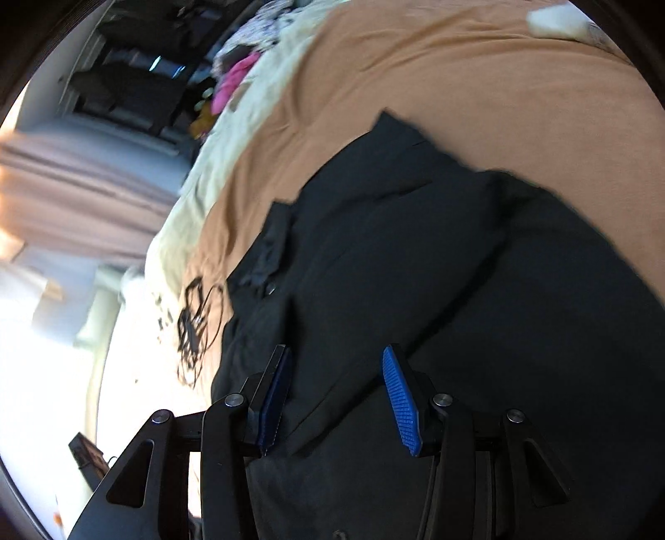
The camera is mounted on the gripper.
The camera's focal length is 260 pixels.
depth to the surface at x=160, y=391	72cm
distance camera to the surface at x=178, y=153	157cm
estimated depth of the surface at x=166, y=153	151cm
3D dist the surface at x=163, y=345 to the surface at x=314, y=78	94cm
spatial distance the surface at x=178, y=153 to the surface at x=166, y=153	10cm
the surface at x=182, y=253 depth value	80cm
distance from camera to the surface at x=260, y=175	52cm
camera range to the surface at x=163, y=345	76cm
